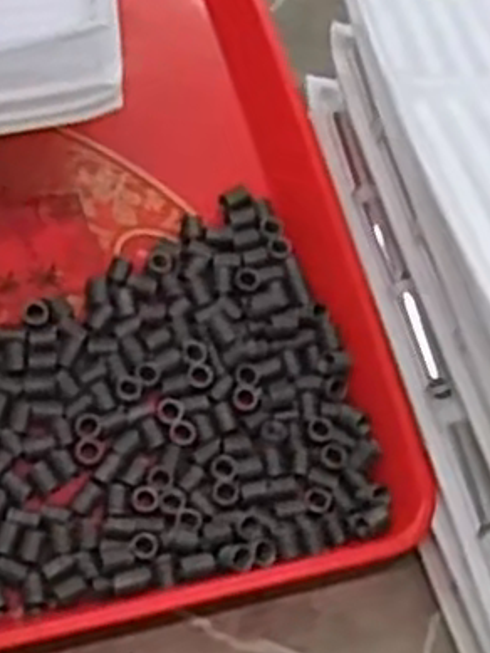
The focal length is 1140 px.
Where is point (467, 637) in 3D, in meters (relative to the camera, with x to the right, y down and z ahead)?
(0.097, 0.135, 0.488)

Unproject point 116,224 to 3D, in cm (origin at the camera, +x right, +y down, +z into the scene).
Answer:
(-6.6, -5.1, 59.0)

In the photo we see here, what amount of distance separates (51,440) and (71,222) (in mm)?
123

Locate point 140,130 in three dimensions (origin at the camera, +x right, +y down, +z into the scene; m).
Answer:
(-0.056, -0.103, 0.622)

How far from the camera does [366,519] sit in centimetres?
51.6

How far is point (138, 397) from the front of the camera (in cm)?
53.7

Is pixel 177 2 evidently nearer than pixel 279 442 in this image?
No

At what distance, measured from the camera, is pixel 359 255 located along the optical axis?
0.58 metres

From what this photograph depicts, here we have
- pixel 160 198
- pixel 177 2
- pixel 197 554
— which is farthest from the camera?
pixel 177 2

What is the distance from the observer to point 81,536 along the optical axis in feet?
1.65

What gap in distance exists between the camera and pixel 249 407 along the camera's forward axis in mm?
545

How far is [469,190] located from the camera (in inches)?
19.11

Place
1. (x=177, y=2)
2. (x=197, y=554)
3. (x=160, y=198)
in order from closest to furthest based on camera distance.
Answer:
(x=197, y=554), (x=160, y=198), (x=177, y=2)

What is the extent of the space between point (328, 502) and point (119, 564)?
0.336 ft

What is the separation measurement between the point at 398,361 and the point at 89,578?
6.90 inches

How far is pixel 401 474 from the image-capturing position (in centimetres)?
52.2

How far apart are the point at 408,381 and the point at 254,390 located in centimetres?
7.3

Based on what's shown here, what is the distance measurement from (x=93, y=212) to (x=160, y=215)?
3.5 centimetres

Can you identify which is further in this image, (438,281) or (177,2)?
(177,2)

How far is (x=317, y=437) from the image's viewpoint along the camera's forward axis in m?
0.54

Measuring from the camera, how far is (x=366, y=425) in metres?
0.54

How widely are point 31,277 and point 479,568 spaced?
0.26 meters
